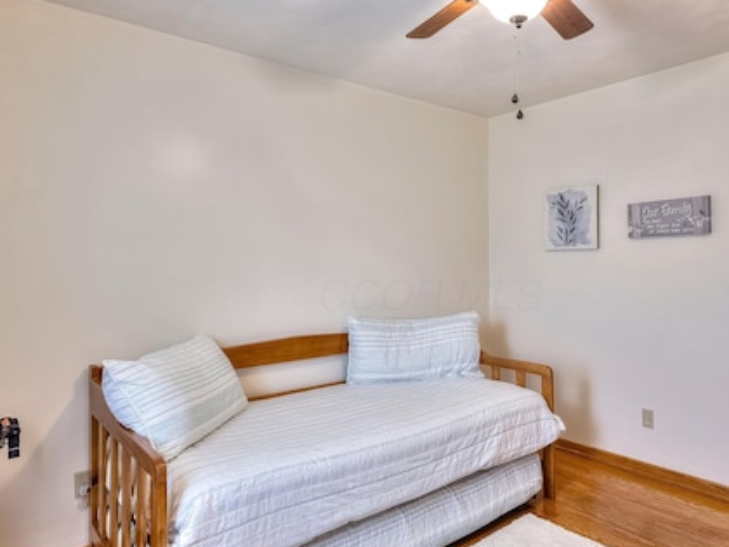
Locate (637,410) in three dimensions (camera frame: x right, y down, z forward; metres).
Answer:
(1.65, 0.83, 2.88)

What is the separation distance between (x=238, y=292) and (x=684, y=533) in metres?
2.46

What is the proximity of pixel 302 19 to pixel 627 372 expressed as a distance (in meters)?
2.59

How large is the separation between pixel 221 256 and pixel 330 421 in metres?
1.02

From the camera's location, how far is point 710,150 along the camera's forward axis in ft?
8.37

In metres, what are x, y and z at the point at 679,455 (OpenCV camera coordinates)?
(1.79, 1.04, 2.67)

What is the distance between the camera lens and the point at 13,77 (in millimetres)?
2244

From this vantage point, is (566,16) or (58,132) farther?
(58,132)

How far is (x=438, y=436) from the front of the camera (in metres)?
2.12

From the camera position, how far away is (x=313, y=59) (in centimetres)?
278

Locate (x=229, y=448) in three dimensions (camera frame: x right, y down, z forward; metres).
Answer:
(-0.47, 0.63, 1.90)

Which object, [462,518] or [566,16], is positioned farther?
[462,518]

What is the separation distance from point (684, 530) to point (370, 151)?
2.64m

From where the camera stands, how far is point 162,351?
224 centimetres

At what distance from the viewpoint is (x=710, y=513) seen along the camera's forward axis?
236 cm

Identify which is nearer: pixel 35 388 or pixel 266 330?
pixel 35 388

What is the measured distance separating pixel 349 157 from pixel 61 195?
4.77ft

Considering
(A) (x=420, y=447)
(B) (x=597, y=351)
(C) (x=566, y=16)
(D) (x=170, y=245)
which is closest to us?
(C) (x=566, y=16)

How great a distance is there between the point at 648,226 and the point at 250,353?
2.33 metres

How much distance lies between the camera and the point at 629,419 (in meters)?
2.93

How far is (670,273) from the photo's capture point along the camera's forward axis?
2.73 meters

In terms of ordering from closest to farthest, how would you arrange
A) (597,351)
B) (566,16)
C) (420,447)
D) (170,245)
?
(566,16)
(420,447)
(170,245)
(597,351)

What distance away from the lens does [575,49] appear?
251 centimetres
